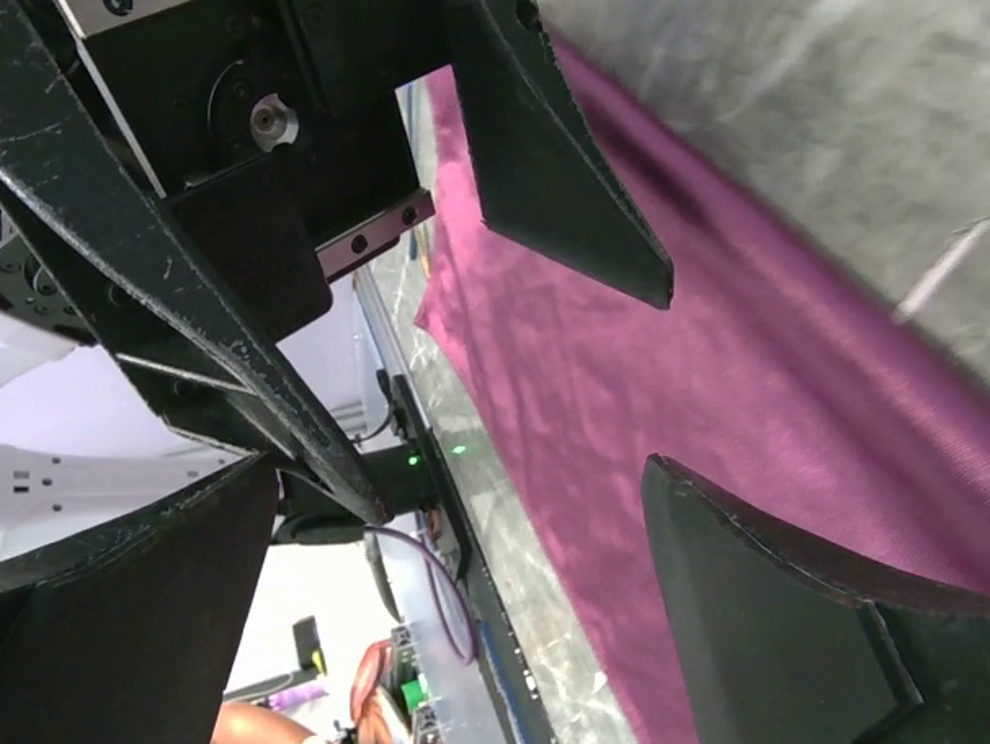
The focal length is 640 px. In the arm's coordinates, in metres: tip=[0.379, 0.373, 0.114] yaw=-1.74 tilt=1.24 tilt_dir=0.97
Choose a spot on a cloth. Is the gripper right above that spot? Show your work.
Cloth: at (778, 383)
Where the gripper would land: (770, 403)
Gap right in the picture ≈ 0.002 m
Gap up in the picture ≈ 0.007 m
Picture right, in the arm's axes = (cos(yaw), sin(yaw)) = (cos(-1.74), sin(-1.74)) = (-0.168, -0.986)
Picture up, in the arm's axes = (-sin(yaw), cos(yaw)) = (0.986, -0.168)
Move = gap right * picture right + gap up * picture up = 0.002 * (-0.168, -0.986) + 0.007 * (0.986, -0.168) = (0.007, -0.003) m
Target = tip + move = (0.379, 0.373) + (0.007, -0.003) = (0.386, 0.370) m
Distance to move = sqrt(0.007^2 + (-0.003)^2) = 0.008 m
Lined up (within 0.02 m)? 0.008 < 0.02, so yes
